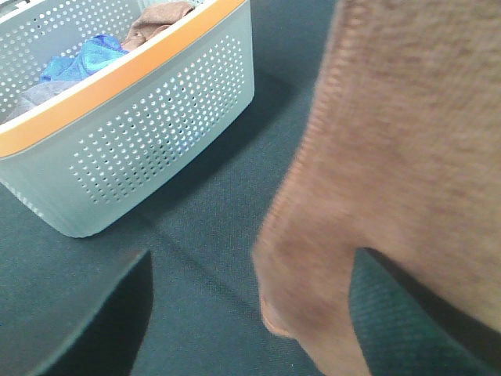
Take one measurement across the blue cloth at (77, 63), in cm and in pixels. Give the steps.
Physical size ≈ 12.7 cm
Edge pixels: (41, 82), (119, 42)
Apparent size = √((119 − 41)² + (82 − 42)²) = 88 px
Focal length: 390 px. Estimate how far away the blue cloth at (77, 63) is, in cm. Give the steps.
Distance from the camera = focal length × physical size / apparent size = 390 × 12.7 / 88 = 56.3 cm
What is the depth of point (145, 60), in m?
0.37
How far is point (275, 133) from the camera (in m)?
0.54
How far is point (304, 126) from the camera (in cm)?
54.5
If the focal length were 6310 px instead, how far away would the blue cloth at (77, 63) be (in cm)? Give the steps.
Distance from the camera = focal length × physical size / apparent size = 6310 × 12.7 / 88 = 910.6 cm
